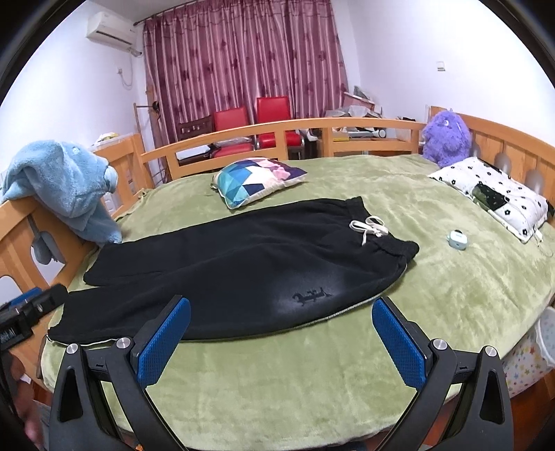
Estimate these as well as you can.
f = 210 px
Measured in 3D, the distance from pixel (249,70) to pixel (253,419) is 266.5 cm.
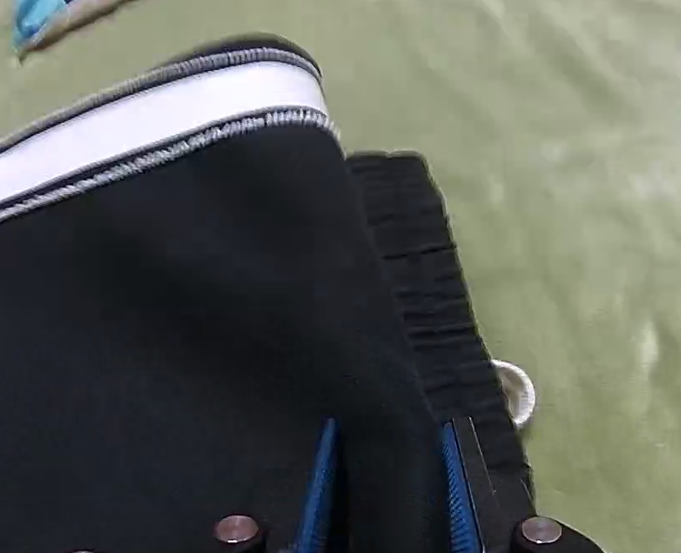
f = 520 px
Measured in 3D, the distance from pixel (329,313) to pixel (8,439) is 10.7 cm.
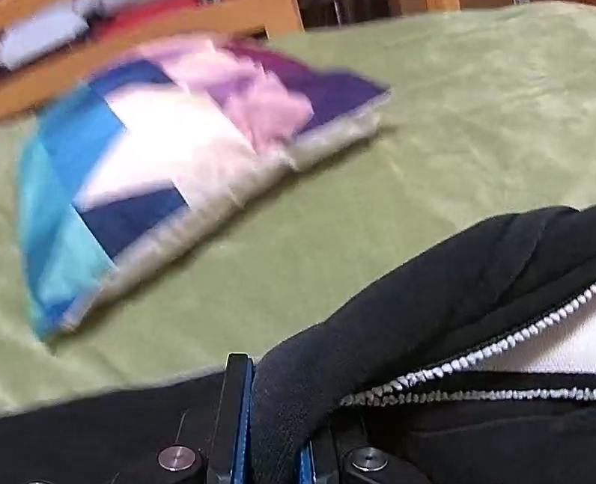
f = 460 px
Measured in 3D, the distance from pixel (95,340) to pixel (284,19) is 56.9 cm.
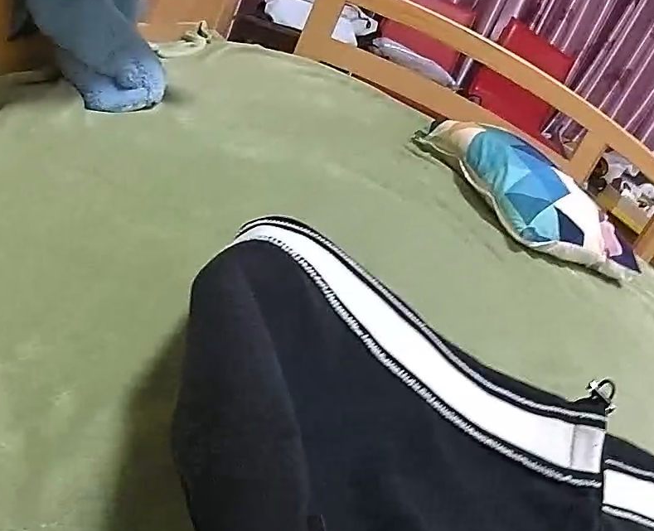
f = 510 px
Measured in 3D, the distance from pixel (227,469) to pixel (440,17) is 109.9 cm.
